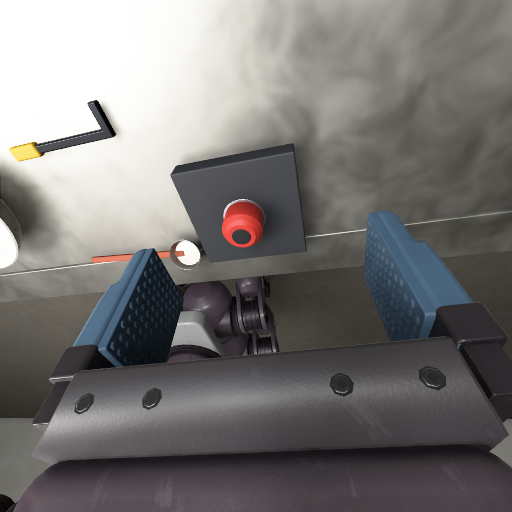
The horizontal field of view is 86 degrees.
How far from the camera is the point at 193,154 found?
313 millimetres

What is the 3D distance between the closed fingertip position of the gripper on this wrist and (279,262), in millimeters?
285

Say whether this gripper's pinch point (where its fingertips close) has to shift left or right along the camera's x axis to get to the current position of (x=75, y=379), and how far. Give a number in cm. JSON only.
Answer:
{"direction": "left", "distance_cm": 5.1}

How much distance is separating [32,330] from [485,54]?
2706mm

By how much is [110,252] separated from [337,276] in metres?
1.208

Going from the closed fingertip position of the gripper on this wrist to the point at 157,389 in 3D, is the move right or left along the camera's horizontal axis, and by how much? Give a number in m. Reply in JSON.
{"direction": "left", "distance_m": 0.027}

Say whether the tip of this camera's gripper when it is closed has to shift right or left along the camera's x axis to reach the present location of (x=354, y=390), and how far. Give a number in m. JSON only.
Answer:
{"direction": "right", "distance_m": 0.017}

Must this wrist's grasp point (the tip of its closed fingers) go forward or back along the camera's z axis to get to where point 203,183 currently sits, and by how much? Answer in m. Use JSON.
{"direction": "forward", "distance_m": 0.178}

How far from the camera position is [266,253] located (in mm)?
376

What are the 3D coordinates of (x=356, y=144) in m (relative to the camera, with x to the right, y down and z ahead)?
(0.108, -0.120, 0.293)

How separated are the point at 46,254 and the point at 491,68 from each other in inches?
23.91

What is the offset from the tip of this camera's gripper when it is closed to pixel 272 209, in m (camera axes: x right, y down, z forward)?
(0.016, -0.059, 0.196)

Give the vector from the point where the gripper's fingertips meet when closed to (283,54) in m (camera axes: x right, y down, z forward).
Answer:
(0.021, -0.184, 0.113)

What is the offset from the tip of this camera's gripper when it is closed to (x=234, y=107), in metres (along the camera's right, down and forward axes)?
(-0.025, -0.154, 0.145)

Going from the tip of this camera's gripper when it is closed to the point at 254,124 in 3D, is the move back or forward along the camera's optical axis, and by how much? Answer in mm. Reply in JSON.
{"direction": "forward", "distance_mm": 155}

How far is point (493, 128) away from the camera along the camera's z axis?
0.899ft

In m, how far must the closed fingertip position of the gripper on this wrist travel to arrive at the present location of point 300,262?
0.287

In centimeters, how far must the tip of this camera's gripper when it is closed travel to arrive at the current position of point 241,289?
73.8

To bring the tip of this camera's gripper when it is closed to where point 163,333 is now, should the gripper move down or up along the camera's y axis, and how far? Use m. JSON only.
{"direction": "down", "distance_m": 0.032}

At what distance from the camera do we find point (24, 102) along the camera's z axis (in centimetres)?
28.6
